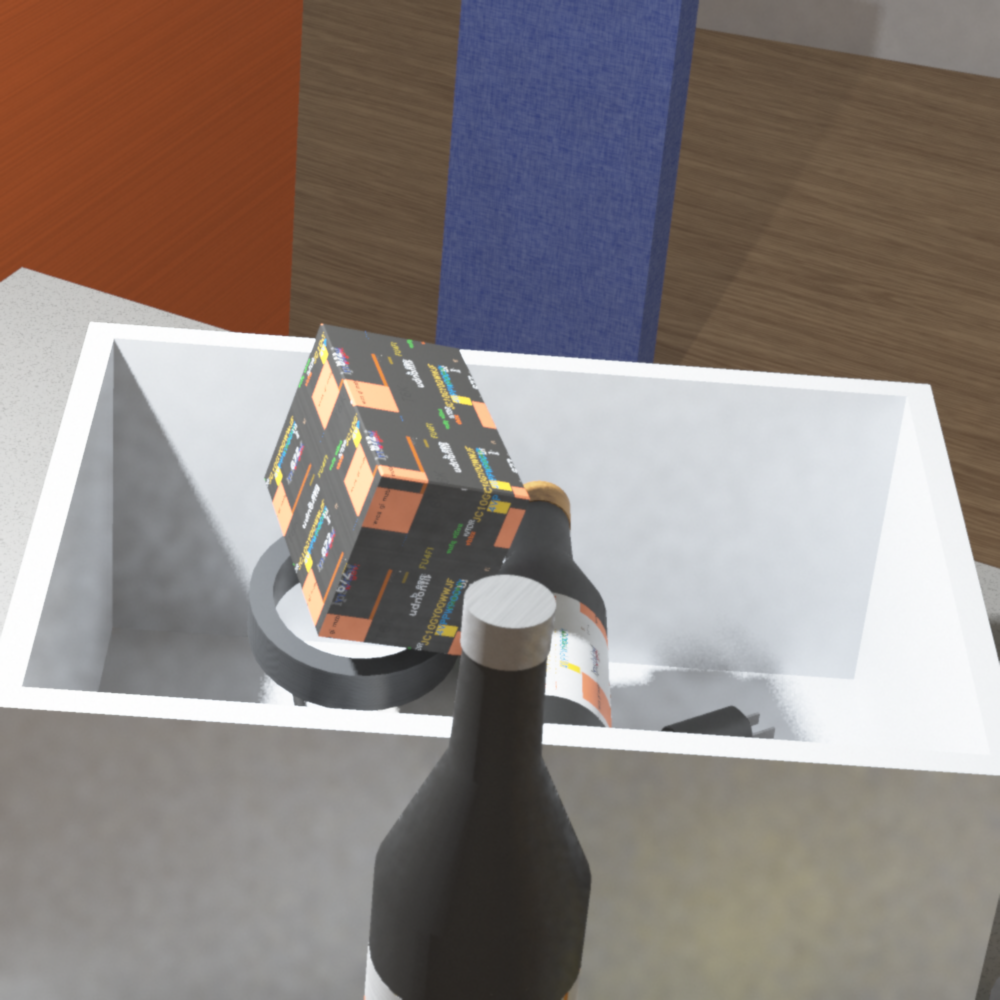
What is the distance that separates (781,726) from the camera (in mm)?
1335

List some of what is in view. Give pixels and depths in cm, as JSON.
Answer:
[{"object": "box", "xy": [391, 489], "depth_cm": 110.7}]

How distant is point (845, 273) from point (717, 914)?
2806 millimetres

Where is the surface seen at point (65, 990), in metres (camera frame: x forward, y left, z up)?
(1.105, 0.177, -0.200)

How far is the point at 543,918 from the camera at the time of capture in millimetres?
918

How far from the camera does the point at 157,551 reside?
52.56 inches

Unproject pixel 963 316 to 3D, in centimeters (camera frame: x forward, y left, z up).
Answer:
(373.5, -63.9, 25.3)

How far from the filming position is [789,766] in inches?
40.94

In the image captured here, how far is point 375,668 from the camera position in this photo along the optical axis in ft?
3.871

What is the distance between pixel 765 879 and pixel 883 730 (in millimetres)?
228

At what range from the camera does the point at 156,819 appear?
3.467ft

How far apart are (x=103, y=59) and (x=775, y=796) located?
49.96 inches

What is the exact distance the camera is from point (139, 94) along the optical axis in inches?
87.46

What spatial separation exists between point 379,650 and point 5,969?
31.9 cm

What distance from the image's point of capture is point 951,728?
3.699 ft

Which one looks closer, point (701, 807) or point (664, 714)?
point (701, 807)

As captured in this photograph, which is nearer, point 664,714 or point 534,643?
point 534,643

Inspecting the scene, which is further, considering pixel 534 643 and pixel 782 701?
pixel 782 701
